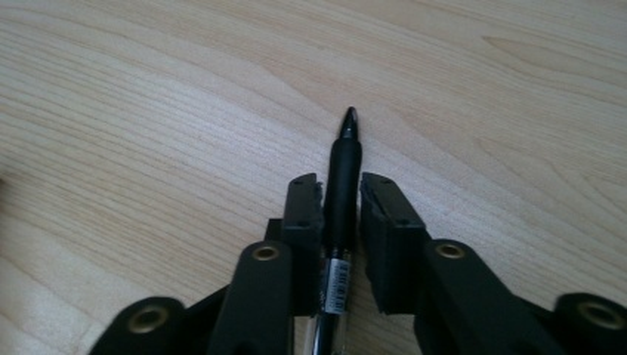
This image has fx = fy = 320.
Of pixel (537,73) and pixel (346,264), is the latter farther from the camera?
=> no
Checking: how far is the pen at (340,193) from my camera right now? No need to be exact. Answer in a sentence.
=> Its depth is about 9 centimetres.
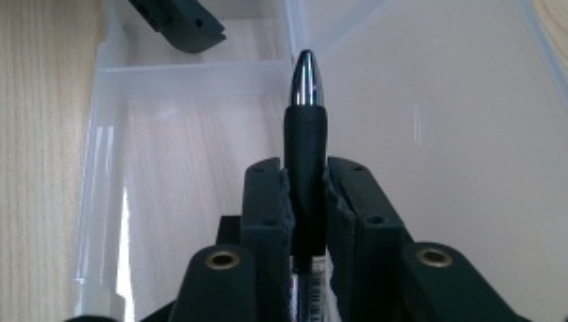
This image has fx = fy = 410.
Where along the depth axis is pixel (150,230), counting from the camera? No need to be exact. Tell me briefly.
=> 14 centimetres.
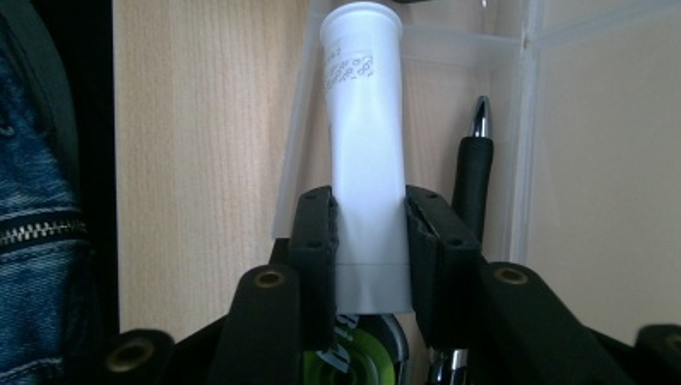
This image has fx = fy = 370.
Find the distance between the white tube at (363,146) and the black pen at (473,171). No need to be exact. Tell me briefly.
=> approx 5 centimetres
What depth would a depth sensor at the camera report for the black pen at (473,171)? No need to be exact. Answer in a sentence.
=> Its depth is about 12 centimetres.
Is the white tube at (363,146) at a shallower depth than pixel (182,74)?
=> yes
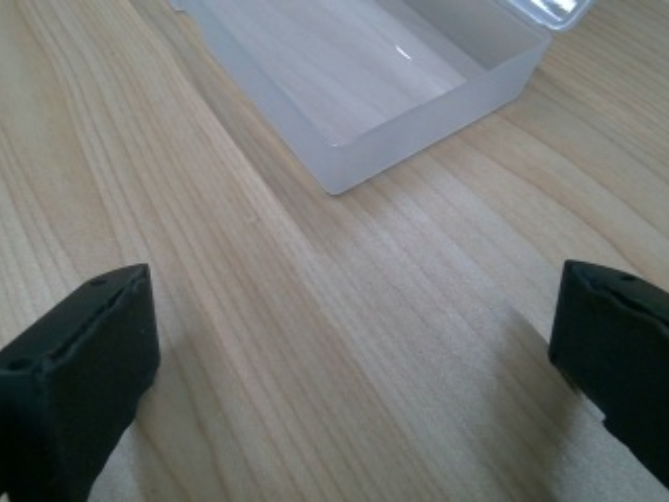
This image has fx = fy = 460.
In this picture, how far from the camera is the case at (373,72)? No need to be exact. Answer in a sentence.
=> The camera is 14 centimetres from the case at (373,72).
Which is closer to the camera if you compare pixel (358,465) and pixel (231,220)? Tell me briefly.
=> Pixel (358,465), it seems.
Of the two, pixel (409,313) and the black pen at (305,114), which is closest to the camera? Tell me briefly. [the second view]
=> pixel (409,313)
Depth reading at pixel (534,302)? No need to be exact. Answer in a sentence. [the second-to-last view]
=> The depth is 6 centimetres.
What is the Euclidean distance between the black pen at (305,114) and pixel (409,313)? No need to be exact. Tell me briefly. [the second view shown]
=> 6 centimetres
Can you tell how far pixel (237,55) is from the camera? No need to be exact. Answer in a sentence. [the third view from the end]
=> Pixel (237,55) sits about 17 centimetres away.
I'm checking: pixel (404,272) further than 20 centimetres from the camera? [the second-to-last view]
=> no
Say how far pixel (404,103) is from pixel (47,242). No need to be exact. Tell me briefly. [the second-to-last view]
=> Around 15 centimetres, point to point.
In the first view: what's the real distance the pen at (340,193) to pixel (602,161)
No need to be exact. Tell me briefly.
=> Looks like 11 centimetres.
